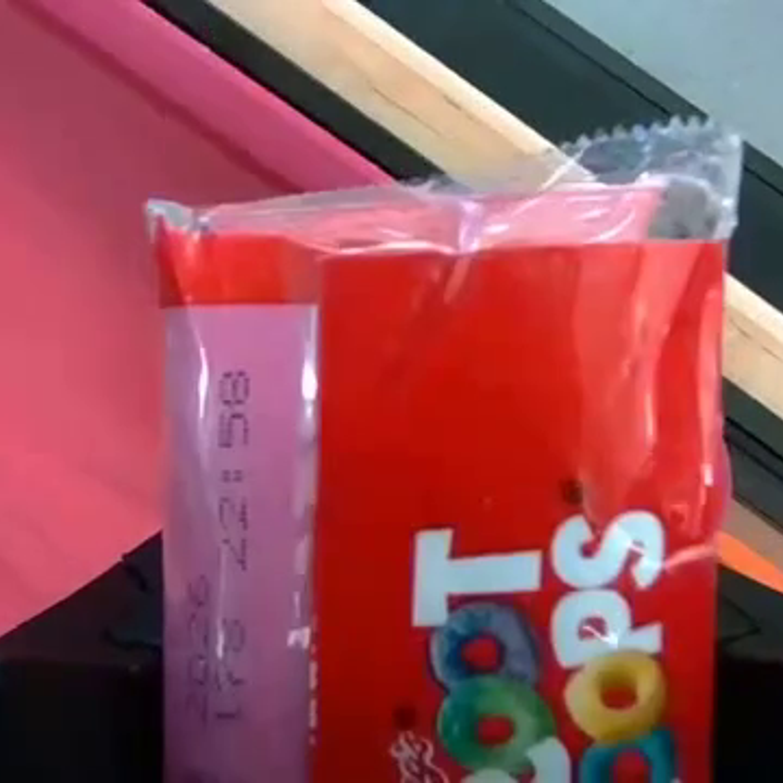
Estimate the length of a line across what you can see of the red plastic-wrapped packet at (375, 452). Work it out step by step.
Real span: about 4.1 cm
Endpoints: (172, 452), (723, 452)
Span in pixels = 723 - 172 = 551 px
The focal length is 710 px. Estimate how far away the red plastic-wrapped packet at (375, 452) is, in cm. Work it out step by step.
Distance from the camera = focal length * real span / span in pixels = 710 * 4.1 / 551 = 5.3 cm
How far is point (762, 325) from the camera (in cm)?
16.7
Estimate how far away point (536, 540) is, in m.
0.052
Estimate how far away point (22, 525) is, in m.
0.188
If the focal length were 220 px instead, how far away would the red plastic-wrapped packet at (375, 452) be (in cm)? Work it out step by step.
Distance from the camera = focal length * real span / span in pixels = 220 * 4.1 / 551 = 1.6 cm
